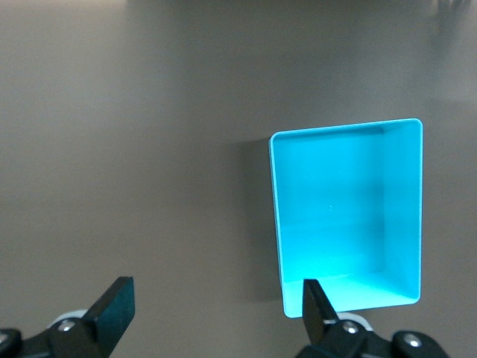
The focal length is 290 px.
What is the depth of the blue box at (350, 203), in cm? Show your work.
Actual size ~ 31.8 cm
Opposite edges: (344, 125), (360, 309)
Apparent size = sqrt((360 - 344)**2 + (309 - 125)**2) = 185 px
Distance = focal length * actual size / apparent size = 290 * 31.8 / 185 = 49.8 cm
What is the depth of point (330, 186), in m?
0.547
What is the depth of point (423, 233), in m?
0.564
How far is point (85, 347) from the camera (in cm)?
9.2
